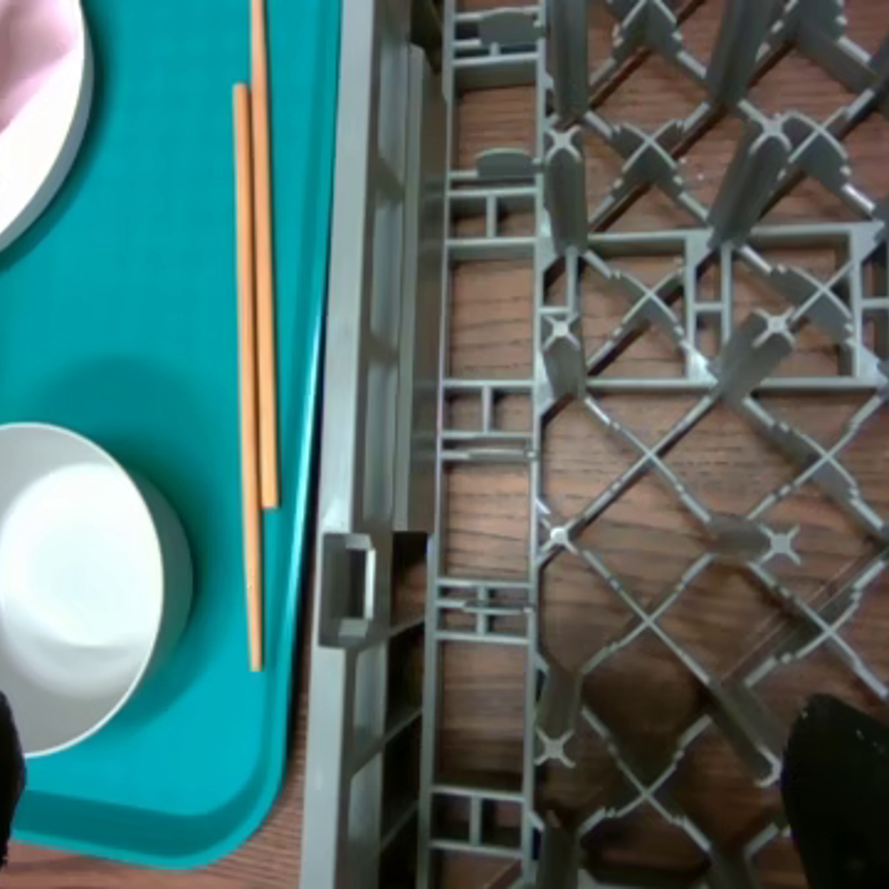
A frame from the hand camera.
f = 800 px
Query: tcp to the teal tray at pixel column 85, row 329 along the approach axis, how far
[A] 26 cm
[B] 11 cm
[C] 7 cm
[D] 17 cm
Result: [A]
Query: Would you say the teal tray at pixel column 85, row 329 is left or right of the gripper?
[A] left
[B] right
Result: [A]
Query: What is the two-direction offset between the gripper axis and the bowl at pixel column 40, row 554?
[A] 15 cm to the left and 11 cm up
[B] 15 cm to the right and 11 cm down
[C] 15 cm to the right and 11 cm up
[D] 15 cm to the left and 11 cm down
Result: [D]
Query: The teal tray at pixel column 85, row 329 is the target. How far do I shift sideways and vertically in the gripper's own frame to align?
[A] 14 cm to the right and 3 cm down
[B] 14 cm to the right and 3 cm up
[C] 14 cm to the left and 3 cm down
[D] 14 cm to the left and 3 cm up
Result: [C]
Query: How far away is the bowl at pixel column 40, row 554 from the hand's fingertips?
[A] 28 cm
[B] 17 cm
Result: [A]
